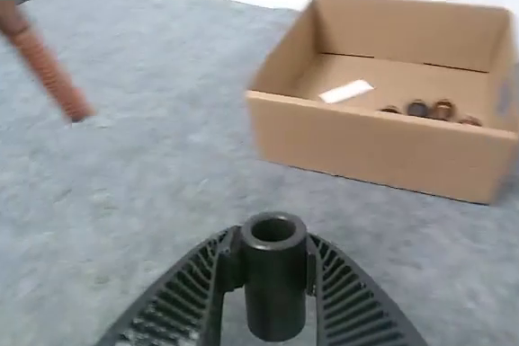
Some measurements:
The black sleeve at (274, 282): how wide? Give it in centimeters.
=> 2.2cm
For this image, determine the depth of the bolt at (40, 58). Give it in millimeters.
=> 115mm
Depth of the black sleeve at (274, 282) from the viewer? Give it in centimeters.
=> 12.3cm
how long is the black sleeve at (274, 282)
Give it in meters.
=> 0.043m
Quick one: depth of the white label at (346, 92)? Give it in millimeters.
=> 407mm
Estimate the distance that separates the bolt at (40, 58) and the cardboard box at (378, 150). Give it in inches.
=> 8.8in
